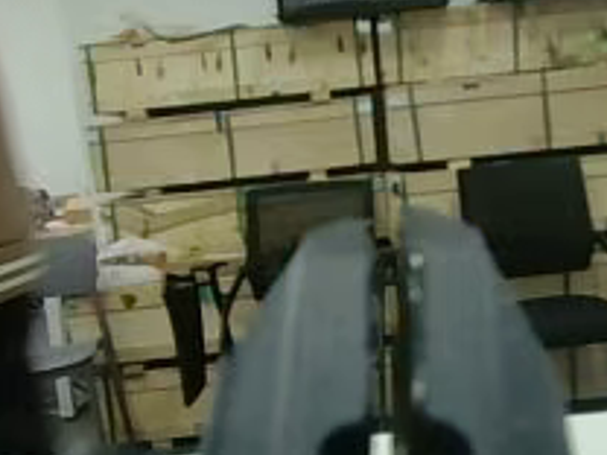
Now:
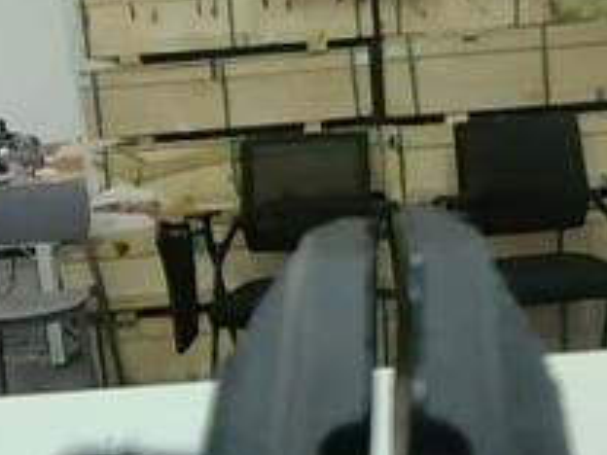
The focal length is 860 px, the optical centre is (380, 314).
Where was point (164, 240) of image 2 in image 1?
[171, 292]
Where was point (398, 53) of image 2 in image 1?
[400, 102]
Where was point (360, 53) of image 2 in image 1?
[362, 103]
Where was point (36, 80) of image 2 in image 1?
[43, 136]
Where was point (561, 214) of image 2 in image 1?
[566, 257]
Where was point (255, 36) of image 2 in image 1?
[259, 88]
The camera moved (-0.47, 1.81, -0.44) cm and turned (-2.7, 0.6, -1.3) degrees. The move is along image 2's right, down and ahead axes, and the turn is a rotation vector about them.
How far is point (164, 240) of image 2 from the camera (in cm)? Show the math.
Same point in image 1: (171, 292)
Lens distortion: small
Without the rotation = (171, 292) rotated by (2.7, -0.6, 1.3) degrees = (162, 246)
Shift in y = 246 - 240 = 6 px, too small to triangulate
Depth: about 245.1 cm
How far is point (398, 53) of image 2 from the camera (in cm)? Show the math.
Same point in image 1: (400, 102)
Lens distortion: small
Without the rotation = (400, 102) rotated by (2.7, -0.6, 1.3) degrees = (397, 59)
Shift in y = 59 - 53 = 6 px, too small to triangulate
Depth: about 266.8 cm
